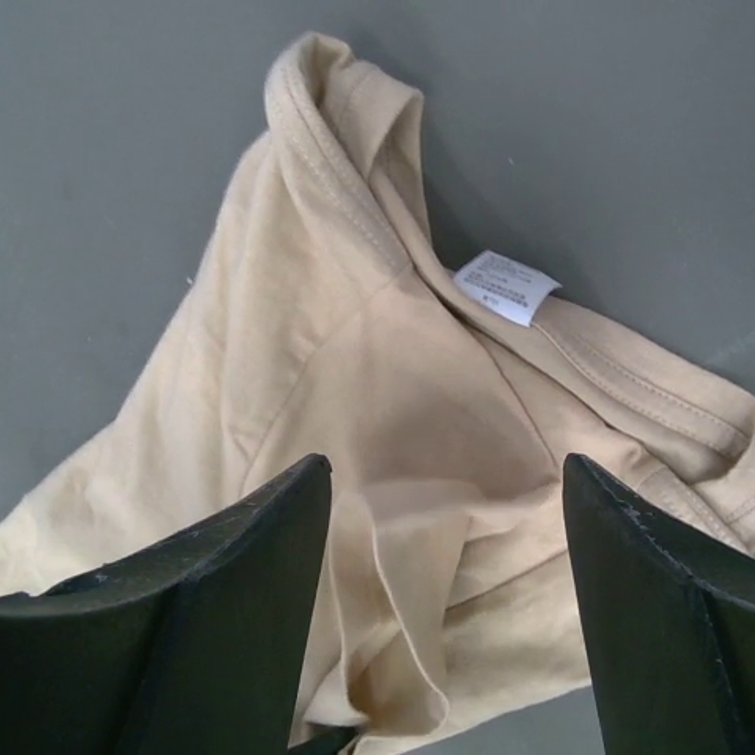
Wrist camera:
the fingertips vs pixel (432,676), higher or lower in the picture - Higher.
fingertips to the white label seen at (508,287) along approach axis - 7.7 cm.
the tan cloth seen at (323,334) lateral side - Left.
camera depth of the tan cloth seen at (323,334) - 23.0 cm.
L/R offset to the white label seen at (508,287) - 2.0 cm to the right.
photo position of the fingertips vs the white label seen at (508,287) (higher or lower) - Lower.
